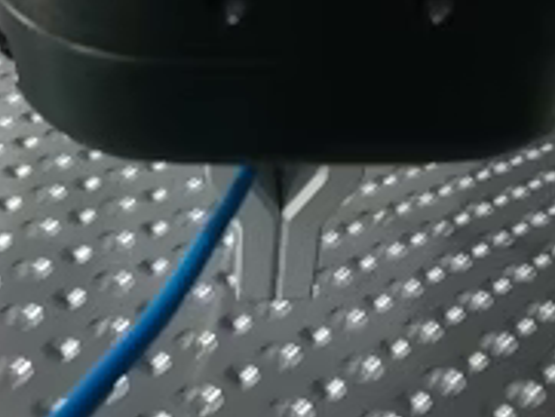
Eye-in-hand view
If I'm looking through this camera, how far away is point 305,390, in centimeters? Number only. 20.6
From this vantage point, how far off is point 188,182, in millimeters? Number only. 284
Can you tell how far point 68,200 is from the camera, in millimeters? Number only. 255
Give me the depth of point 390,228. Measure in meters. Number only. 0.290
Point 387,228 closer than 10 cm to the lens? No.
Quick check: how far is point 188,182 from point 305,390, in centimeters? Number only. 9.8
